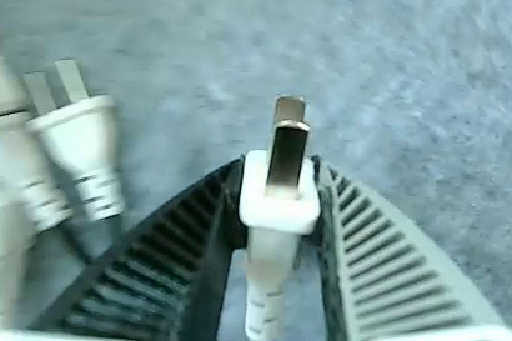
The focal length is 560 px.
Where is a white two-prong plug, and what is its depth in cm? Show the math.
Pixel: (78, 130)
Edge pixels: (66, 61), (80, 195)
Apparent size = √((80 - 66)² + (195 - 61)²) = 135 px
Physical size ≈ 4.3 cm
Distance from the camera = focal length × physical size / apparent size = 560 × 4.3 / 135 = 17.8 cm
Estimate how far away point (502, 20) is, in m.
0.15
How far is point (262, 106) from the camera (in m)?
0.17
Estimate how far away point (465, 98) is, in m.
0.16
